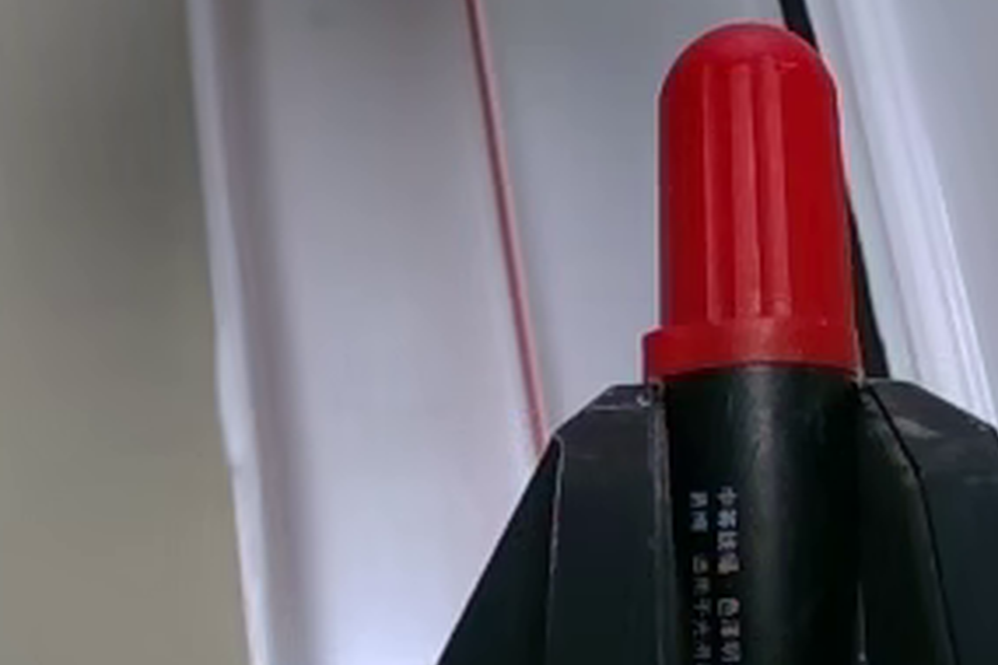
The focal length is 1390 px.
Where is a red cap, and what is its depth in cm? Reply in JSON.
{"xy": [754, 197], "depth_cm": 12.4}
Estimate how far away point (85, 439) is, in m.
0.17
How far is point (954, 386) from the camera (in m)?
0.18
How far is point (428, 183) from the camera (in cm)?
19.0
